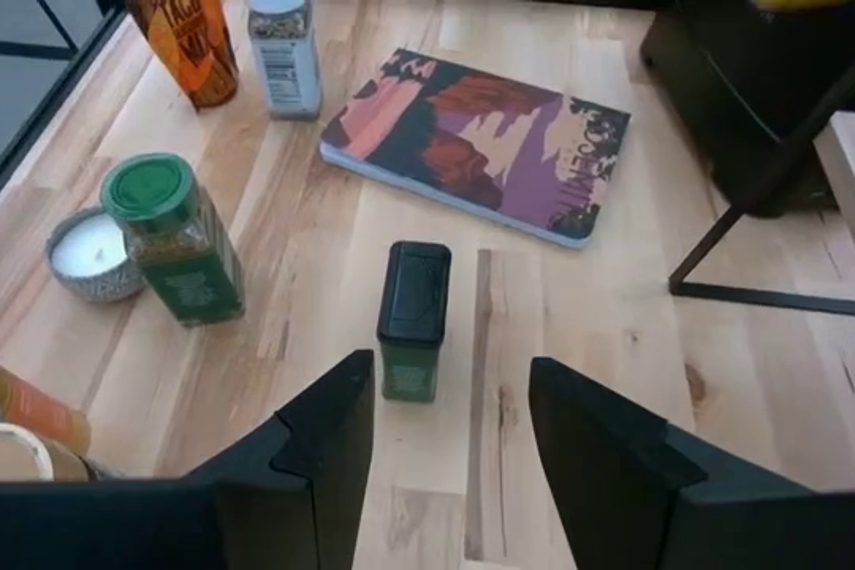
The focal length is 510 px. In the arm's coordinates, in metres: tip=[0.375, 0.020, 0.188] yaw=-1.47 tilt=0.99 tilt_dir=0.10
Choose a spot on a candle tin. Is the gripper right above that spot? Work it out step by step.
Candle tin: pixel (105, 287)
Spot straight below the gripper: (429, 541)
Error right in the picture ≈ -0.201 m
Error up in the picture ≈ 0.138 m
Picture right, in the arm's axes = (cos(yaw), sin(yaw)) = (cos(-1.47), sin(-1.47)) = (0.101, -0.995)
Picture up, in the arm's axes = (-sin(yaw), cos(yaw)) = (0.995, 0.101)
Move = error right × picture right + error up × picture up = -0.201 × (0.101, -0.995) + 0.138 × (0.995, 0.101) = (0.117, 0.214) m
New position = tip + move = (0.375, 0.020) + (0.117, 0.214) = (0.492, 0.234) m
Distance to move = √(0.117² + 0.214²) = 0.244 m
Lined up (within 0.02 m)? 0.244 ≥ 0.02, so no
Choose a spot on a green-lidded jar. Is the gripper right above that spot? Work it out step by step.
Green-lidded jar: pixel (157, 203)
Spot straight below the gripper: (429, 541)
Error right in the picture ≈ -0.132 m
Error up in the picture ≈ 0.128 m
Picture right, in the arm's axes = (cos(yaw), sin(yaw)) = (cos(-1.47), sin(-1.47)) = (0.101, -0.995)
Picture up, in the arm's axes = (-sin(yaw), cos(yaw)) = (0.995, 0.101)
Move = error right × picture right + error up × picture up = -0.132 × (0.101, -0.995) + 0.128 × (0.995, 0.101) = (0.114, 0.144) m
New position = tip + move = (0.375, 0.020) + (0.114, 0.144) = (0.489, 0.164) m
Distance to move = √(0.114² + 0.144²) = 0.184 m
Lined up (within 0.02 m)? 0.184 ≥ 0.02, so no
